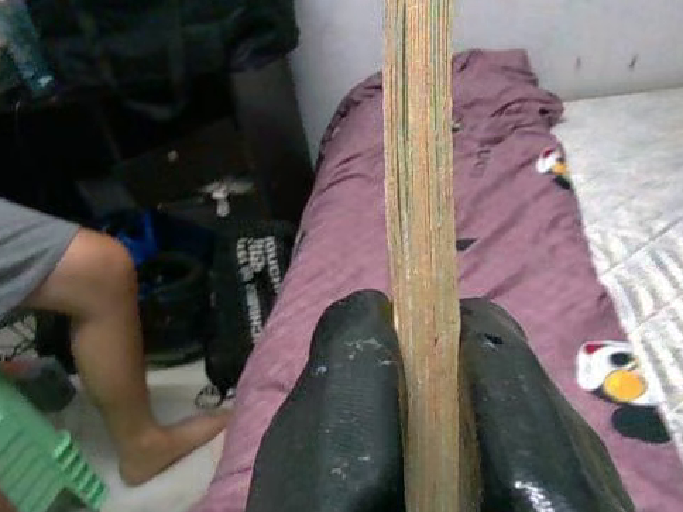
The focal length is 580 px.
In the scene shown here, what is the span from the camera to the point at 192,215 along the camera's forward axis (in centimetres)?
123.0

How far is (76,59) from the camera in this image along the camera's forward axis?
41.74 inches

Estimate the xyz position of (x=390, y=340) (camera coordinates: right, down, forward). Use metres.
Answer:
(0.007, 0.012, 0.077)

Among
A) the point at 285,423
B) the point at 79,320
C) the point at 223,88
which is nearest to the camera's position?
the point at 285,423

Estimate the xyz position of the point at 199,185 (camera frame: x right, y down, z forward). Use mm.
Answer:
(-286, -141, 1191)

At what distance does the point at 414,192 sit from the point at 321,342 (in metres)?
0.03

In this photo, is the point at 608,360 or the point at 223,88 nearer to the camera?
the point at 608,360

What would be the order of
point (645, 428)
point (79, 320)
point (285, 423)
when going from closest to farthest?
point (285, 423) < point (645, 428) < point (79, 320)

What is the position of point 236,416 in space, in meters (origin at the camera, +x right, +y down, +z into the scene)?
(-0.118, 0.181, 0.642)

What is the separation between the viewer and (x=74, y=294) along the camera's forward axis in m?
0.88

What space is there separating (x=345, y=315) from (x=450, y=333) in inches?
0.62

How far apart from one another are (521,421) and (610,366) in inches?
21.70

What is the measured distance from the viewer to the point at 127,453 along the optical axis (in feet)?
3.35

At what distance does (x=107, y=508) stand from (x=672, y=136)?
1246 mm

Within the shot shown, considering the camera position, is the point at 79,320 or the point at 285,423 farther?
the point at 79,320

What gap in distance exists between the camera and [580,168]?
0.99 meters

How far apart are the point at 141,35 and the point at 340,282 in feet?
1.87

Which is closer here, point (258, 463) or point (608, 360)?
point (258, 463)

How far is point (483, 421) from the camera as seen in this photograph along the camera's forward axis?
0.209 ft

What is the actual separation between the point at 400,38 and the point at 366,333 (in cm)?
4.4

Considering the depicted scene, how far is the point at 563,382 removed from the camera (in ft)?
1.77

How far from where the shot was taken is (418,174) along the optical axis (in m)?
0.08

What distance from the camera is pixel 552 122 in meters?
1.17
